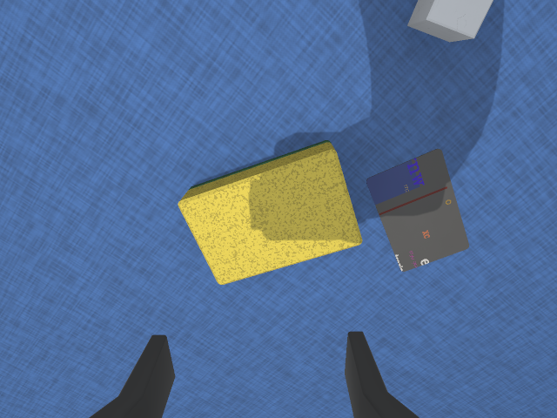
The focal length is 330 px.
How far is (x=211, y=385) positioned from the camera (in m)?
0.32

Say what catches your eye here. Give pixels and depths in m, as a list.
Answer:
- sponge [272,213]: 0.215 m
- card [419,210]: 0.244 m

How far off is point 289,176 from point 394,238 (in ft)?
0.34

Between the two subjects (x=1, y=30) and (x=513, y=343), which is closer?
(x=1, y=30)

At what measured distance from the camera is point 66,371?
31.8cm

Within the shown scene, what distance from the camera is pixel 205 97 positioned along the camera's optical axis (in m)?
0.22

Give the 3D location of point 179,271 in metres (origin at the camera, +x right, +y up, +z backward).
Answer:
(-0.080, -0.051, -0.270)

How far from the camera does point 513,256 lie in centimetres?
25.8

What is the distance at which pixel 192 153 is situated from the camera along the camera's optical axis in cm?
23.2

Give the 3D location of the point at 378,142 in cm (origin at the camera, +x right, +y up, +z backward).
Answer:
(6.8, 4.5, -22.6)

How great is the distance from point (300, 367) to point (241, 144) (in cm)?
21.4

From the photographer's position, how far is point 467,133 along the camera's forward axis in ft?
0.73

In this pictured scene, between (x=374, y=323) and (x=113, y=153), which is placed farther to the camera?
(x=374, y=323)

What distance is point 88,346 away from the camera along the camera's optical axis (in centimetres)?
30.5

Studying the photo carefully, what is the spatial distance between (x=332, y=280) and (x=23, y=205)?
245 mm

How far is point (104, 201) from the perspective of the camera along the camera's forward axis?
248mm

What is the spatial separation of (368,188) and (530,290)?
0.540ft

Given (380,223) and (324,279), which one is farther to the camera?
(324,279)
